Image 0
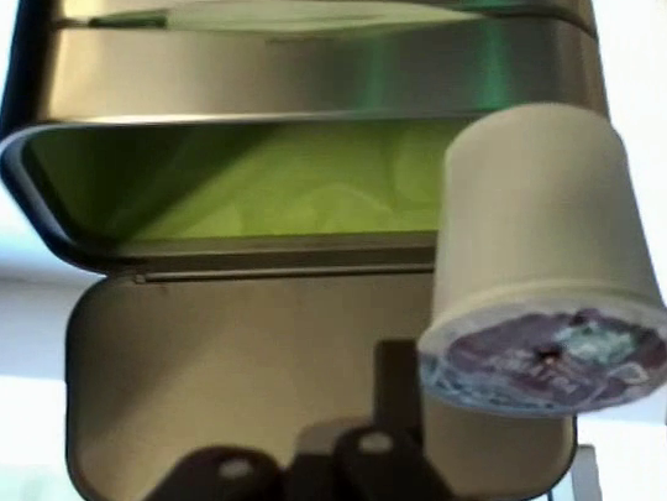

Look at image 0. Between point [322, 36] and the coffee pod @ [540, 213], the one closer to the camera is the coffee pod @ [540, 213].
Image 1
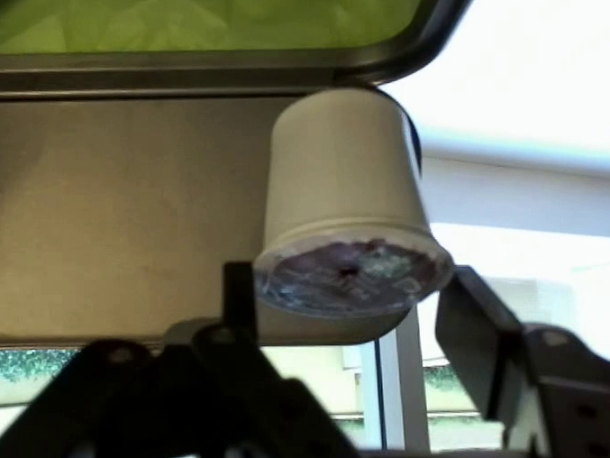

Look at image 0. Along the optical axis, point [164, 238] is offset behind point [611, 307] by 28.7 centimeters.
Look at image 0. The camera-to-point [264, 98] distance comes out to 34.0 centimeters.
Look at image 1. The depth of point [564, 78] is 78.6 centimeters.
